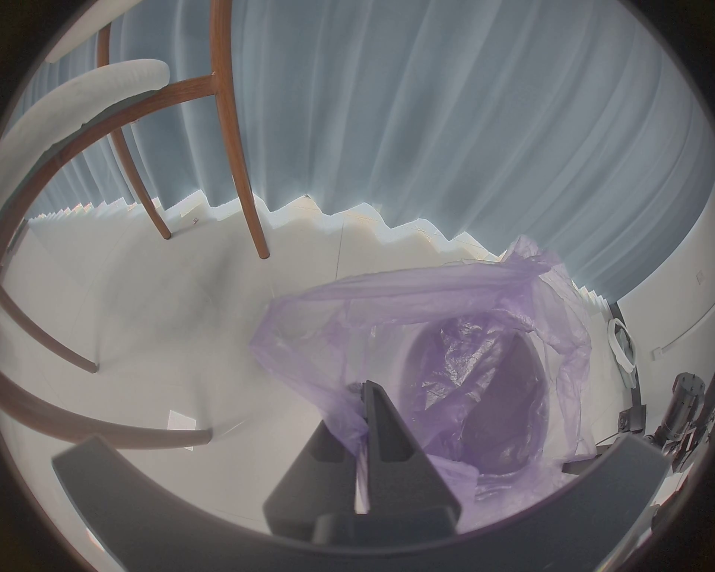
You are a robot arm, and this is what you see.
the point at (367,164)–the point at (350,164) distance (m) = 0.052
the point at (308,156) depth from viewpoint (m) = 0.440
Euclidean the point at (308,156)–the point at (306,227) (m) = 0.205
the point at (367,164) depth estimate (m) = 0.474
